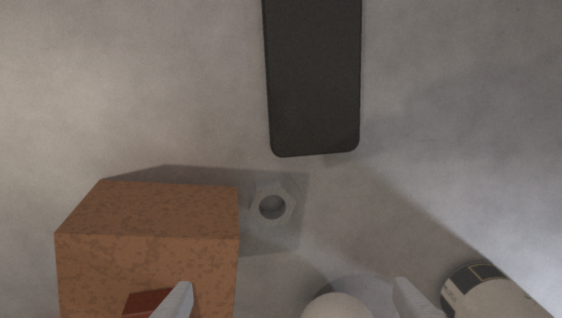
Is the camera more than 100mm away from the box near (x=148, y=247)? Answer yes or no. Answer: yes
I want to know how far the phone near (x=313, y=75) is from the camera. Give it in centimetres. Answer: I'd say 28.0cm.
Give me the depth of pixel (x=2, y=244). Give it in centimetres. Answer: Somewhere near 30.0cm.
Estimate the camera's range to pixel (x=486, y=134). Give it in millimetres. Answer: I'd estimate 322mm.
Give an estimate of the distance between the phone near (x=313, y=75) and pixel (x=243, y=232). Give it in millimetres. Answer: It comes to 139mm.
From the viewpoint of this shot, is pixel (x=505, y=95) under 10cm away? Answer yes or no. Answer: no
